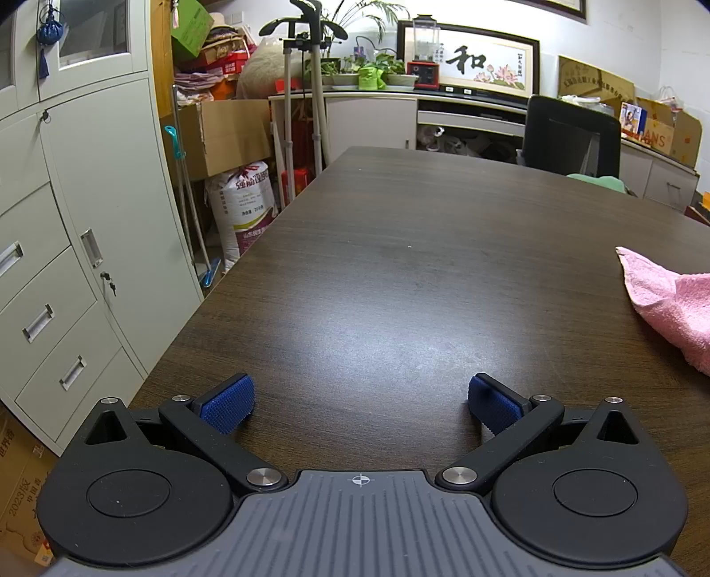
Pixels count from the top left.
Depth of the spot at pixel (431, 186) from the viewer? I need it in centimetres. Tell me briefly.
The depth is 37.0 centimeters.
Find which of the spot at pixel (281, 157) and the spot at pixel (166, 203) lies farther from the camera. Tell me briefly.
The spot at pixel (281, 157).
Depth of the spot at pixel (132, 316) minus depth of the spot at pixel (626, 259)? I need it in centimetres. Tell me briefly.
The spot at pixel (132, 316) is farther by 56.3 centimeters.
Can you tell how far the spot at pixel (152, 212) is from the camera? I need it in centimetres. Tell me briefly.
83.9 centimeters.
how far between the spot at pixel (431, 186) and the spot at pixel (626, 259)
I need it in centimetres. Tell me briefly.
~23.5 centimeters
